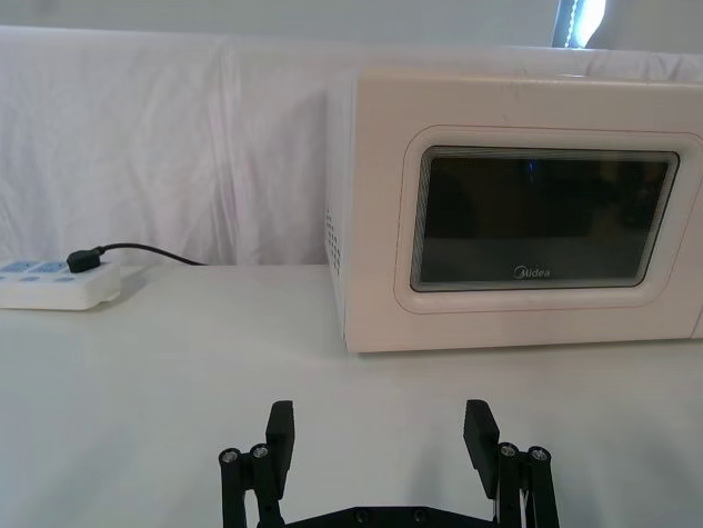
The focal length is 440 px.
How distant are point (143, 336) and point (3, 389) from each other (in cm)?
11.8

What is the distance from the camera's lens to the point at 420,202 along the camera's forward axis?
0.351 m

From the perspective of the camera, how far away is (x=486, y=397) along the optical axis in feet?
1.192

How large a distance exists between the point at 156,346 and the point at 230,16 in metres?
0.615

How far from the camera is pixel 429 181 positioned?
13.61 inches

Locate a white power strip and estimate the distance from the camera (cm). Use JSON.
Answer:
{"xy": [51, 282], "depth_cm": 48.4}

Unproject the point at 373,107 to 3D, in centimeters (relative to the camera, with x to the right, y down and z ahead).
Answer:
(1.6, -11.2, 31.3)

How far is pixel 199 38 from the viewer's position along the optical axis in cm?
58.9

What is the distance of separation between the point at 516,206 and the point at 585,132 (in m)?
0.075

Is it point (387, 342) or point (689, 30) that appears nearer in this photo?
point (387, 342)

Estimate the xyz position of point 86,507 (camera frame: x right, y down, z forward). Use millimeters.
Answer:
(-159, 145, 262)

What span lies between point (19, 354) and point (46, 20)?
23.66 inches

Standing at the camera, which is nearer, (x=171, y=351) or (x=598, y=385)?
(x=598, y=385)

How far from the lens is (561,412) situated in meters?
0.347

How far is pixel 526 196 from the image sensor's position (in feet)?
1.192

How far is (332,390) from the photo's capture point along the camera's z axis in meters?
0.371

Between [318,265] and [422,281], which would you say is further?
[318,265]

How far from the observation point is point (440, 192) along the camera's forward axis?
1.152ft
